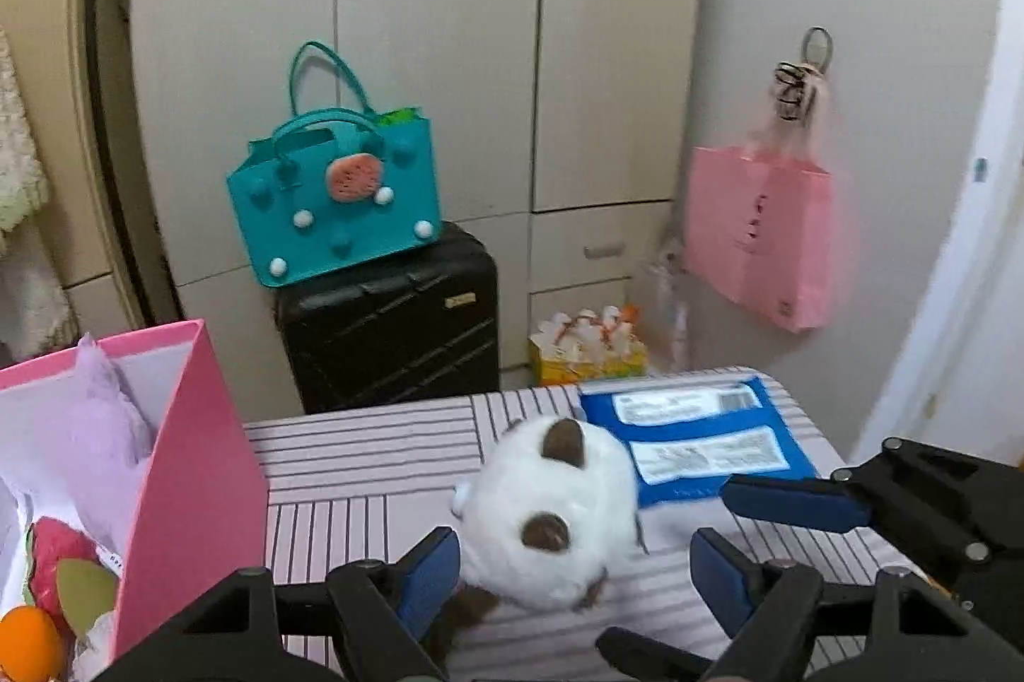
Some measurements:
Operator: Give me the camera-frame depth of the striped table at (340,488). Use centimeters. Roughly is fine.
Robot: about 27 centimeters
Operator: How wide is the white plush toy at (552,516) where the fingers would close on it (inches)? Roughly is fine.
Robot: about 3 inches
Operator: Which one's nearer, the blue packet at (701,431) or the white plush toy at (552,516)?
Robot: the white plush toy
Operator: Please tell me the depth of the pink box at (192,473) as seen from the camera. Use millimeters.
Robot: about 157 millimeters
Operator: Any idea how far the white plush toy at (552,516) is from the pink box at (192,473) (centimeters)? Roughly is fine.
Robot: about 14 centimeters
